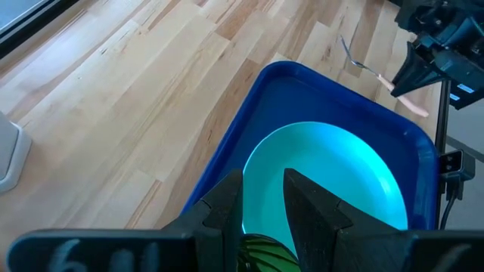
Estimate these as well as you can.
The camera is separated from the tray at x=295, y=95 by 0.462 meters.
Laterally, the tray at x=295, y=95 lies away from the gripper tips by 0.086 meters right.
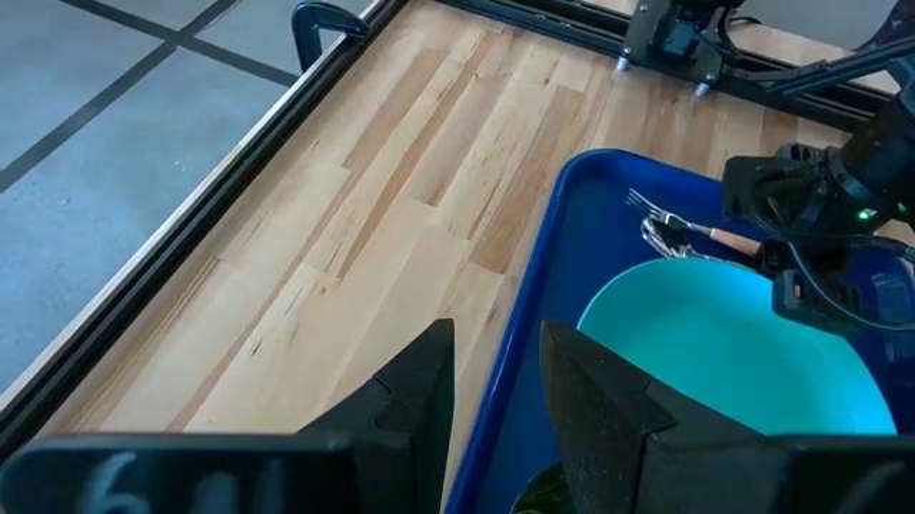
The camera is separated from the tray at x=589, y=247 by 0.466 meters.
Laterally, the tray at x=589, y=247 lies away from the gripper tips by 0.118 meters right.
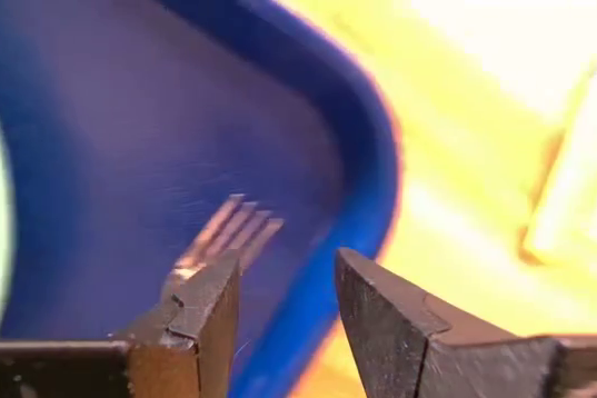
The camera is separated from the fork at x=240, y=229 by 0.172 meters.
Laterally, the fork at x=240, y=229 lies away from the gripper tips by 0.019 meters left.
